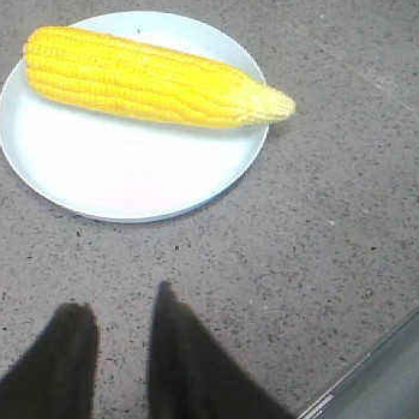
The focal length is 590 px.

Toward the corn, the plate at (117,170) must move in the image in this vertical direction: up.
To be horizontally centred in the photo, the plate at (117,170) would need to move right.
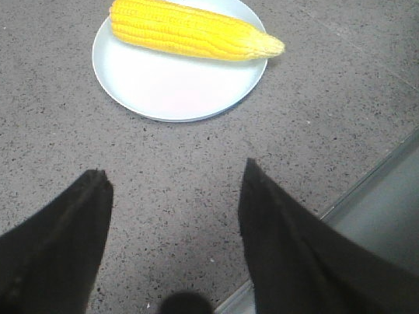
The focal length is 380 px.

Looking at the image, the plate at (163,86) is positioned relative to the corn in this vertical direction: down.
